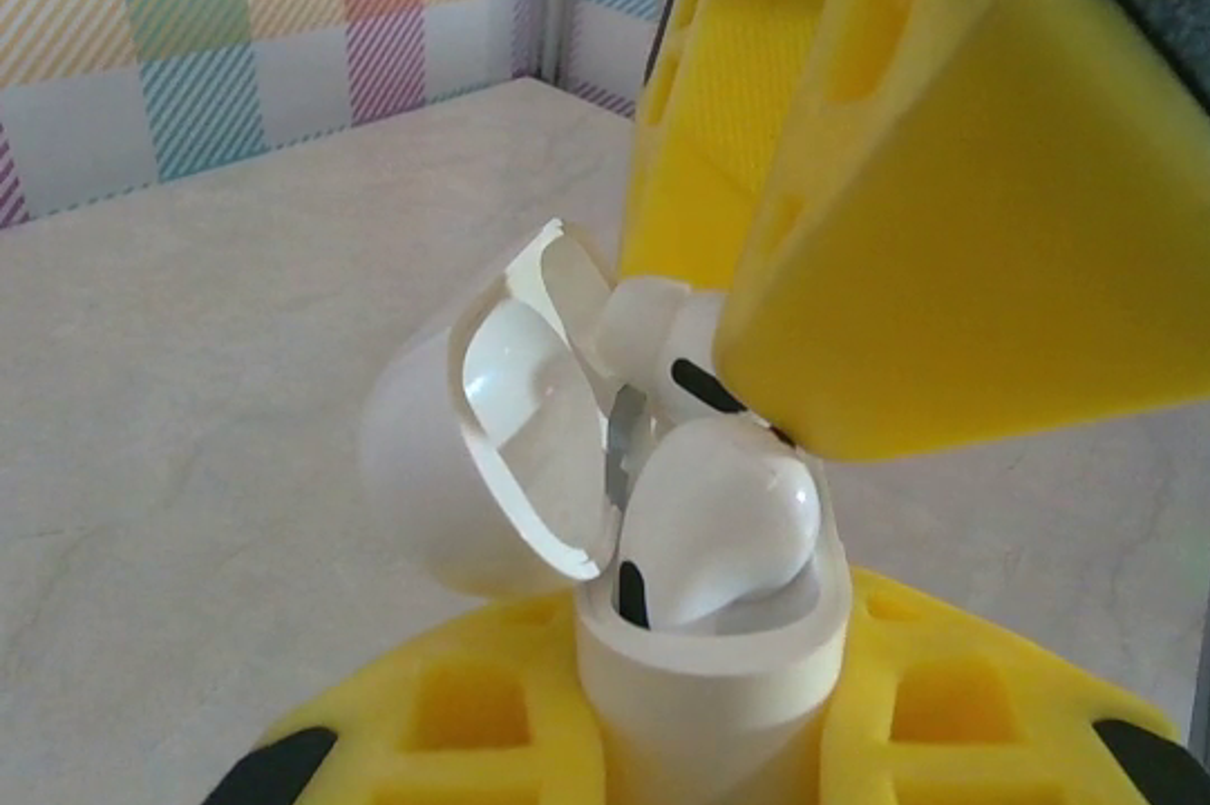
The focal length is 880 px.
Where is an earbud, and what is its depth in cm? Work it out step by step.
Position in the image: (723, 510)
Opposite edges: (625, 523), (819, 523)
Size in the image = 819 - 625 = 194 px
True size ≈ 1.4 cm
Distance from the camera = focal length × true size / size in the image = 880 × 1.4 / 194 = 6.4 cm
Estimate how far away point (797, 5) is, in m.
0.102
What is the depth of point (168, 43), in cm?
61.1
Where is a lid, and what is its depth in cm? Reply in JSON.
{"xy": [488, 488], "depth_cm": 5.4}
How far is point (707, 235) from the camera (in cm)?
10.3
